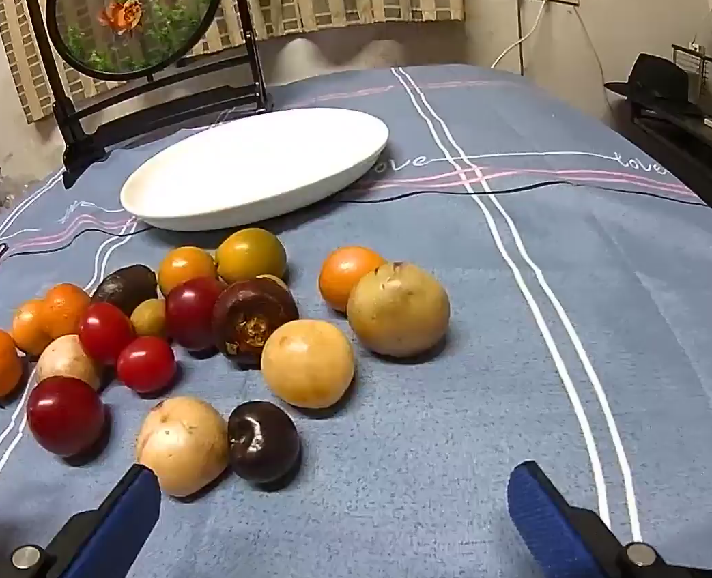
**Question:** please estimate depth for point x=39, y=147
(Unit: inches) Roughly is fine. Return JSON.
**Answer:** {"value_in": 47}

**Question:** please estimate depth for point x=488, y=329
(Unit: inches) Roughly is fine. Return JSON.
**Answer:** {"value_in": 8}

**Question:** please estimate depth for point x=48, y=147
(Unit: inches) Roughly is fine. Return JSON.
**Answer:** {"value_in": 47}

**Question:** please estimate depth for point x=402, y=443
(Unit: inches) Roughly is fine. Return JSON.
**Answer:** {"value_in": 6}

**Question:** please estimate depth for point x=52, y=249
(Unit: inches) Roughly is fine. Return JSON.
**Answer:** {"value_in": 14}

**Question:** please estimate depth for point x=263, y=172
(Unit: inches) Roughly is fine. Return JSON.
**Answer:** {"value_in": 16}

